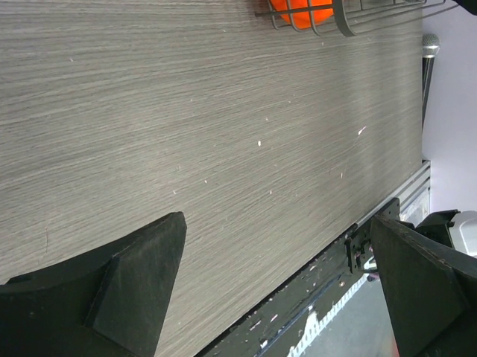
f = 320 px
Follow the gripper's pointing line: does it get within 0.023 m of the orange bowl at (320, 14)? Answer yes or no.

no

Measured only along the gripper's pointing direction, how far away from the fingertips is the orange bowl at (320, 14)? Measure in m. Answer in a sentence.

The forward distance from the fingertips along the tool axis to the orange bowl at (320, 14) is 0.266 m.

